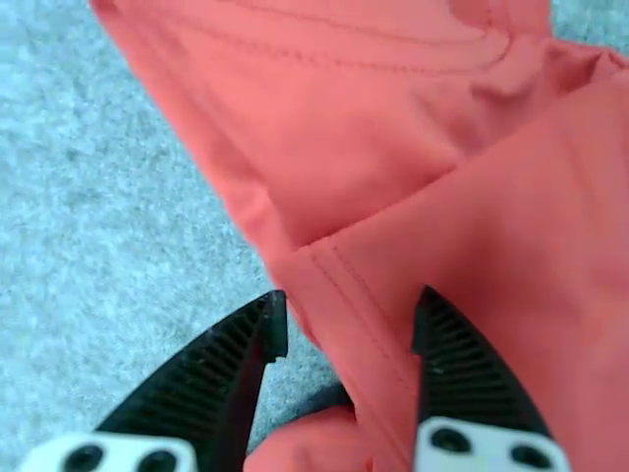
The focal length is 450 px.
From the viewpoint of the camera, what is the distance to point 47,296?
16.1 centimetres

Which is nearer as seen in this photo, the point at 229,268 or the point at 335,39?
the point at 335,39

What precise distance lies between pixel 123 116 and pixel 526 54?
0.400 feet

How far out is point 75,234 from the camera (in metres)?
0.15

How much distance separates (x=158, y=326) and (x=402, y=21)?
13.1 centimetres

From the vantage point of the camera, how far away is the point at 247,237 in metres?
0.15

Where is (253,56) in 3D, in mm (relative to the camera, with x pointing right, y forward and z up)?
(-14, 126, 49)

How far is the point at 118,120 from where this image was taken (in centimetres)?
14.1

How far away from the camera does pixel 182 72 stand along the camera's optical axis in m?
0.13

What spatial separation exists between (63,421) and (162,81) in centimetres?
14.1

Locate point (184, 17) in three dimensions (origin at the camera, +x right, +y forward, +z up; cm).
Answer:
(-3.3, 12.3, 5.9)

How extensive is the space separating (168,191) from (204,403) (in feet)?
0.27

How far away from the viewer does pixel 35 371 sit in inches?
6.73

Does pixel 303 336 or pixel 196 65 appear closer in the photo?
pixel 196 65

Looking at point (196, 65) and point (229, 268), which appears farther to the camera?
point (229, 268)

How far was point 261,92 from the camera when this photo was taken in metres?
0.13

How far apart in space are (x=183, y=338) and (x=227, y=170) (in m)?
0.07

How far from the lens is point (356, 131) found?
0.13 metres

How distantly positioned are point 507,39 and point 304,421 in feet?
0.48

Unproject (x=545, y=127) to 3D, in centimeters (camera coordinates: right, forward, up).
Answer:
(7.0, 12.9, 3.0)

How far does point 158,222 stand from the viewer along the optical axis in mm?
153
